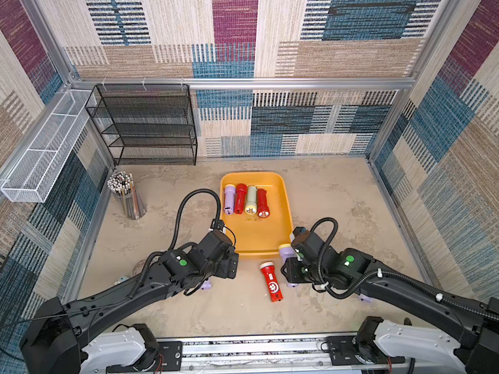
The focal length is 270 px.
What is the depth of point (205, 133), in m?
1.165
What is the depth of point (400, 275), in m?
0.514
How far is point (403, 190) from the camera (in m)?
1.053
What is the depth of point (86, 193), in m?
1.064
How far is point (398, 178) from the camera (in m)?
1.084
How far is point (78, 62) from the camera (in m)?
0.907
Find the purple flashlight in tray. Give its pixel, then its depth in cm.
(230, 207), 101.3 cm
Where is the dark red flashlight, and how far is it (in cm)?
(241, 189), 107.1 cm
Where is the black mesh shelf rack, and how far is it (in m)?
(142, 125), 1.114 m
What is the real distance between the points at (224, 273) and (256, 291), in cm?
20.4
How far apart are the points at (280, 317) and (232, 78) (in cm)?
80.6
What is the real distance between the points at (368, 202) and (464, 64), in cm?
52.3
